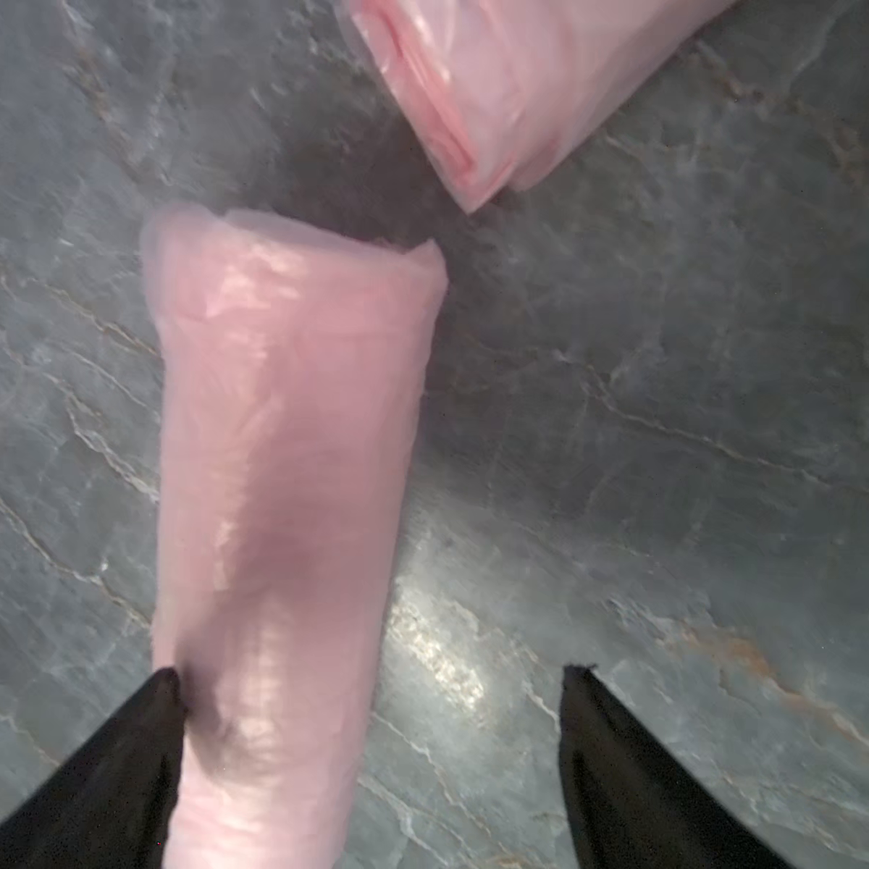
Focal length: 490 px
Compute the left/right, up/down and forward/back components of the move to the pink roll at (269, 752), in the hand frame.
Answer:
left 1.9 cm / down 0.8 cm / back 0.4 cm
